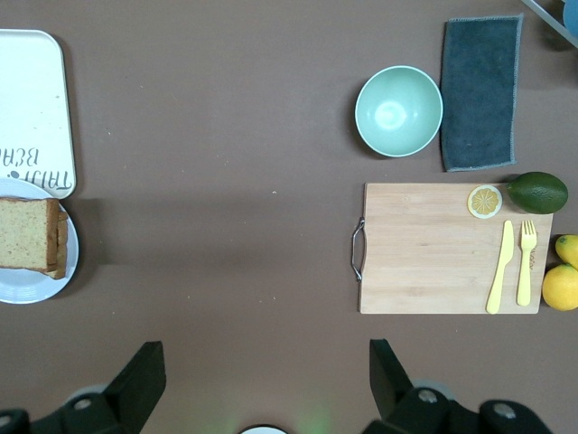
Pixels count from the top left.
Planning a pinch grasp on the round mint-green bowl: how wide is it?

roughly 13.1 centimeters

